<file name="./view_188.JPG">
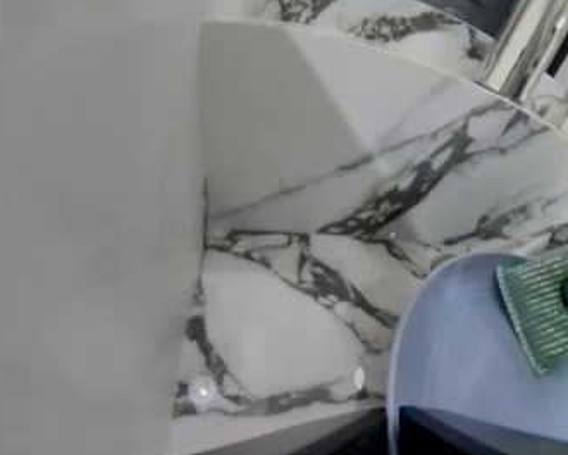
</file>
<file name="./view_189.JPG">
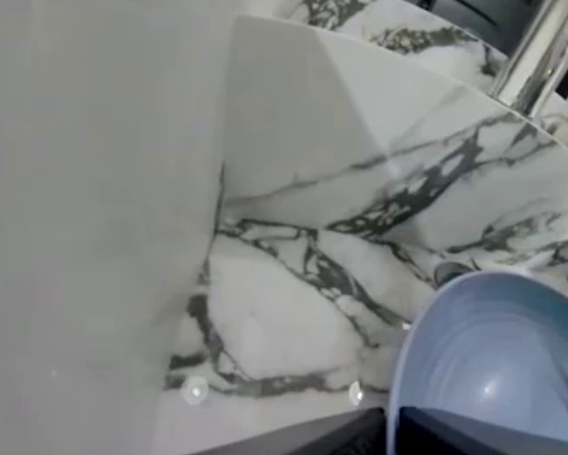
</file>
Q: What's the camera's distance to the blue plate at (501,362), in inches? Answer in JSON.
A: {"estimate_in": 4.0}
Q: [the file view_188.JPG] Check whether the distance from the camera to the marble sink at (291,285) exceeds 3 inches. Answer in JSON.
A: {"estimate": true}
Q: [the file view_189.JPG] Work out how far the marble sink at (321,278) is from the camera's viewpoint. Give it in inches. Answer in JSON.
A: {"estimate_in": 6.5}
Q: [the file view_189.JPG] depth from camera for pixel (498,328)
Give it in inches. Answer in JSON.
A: {"estimate_in": 4.7}
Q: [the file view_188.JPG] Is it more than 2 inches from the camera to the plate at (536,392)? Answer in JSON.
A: {"estimate": true}
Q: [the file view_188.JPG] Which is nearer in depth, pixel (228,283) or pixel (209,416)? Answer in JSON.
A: {"estimate": "pixel (209,416)"}
